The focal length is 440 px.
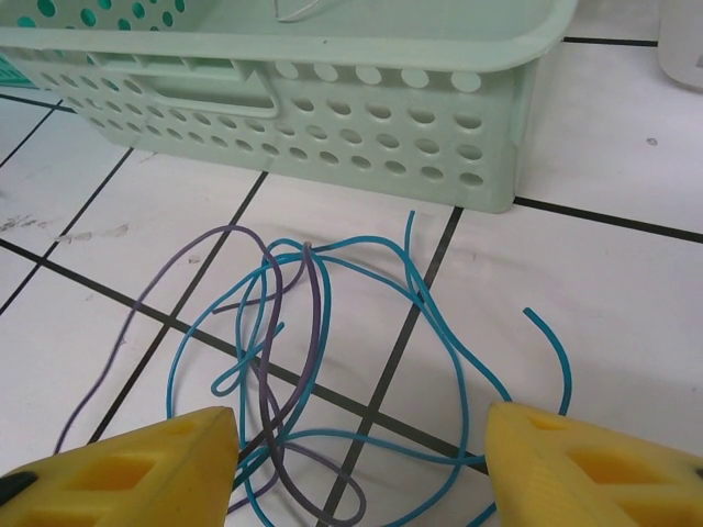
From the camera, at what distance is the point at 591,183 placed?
0.170 metres

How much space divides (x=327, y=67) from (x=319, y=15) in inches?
6.80

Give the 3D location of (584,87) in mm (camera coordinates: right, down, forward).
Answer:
(106, -82, 194)

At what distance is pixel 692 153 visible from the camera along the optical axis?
166mm

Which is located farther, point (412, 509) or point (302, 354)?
point (302, 354)

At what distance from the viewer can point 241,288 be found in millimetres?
189

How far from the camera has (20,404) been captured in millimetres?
189

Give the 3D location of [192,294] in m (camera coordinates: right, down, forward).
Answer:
(-0.071, 0.012, 0.194)

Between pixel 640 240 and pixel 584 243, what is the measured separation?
0.018m

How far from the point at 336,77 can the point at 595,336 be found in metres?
0.119

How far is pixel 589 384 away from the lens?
137 millimetres

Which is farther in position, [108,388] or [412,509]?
[108,388]

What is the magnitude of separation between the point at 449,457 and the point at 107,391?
0.464ft

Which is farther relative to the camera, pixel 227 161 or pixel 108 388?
pixel 227 161

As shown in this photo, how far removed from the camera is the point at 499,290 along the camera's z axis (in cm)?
16.0

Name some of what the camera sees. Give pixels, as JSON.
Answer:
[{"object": "blue cable", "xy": [439, 318]}, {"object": "pale green basket", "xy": [330, 65]}, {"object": "purple cable", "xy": [313, 318]}]

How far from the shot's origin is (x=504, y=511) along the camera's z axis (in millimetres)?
84

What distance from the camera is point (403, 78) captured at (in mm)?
123
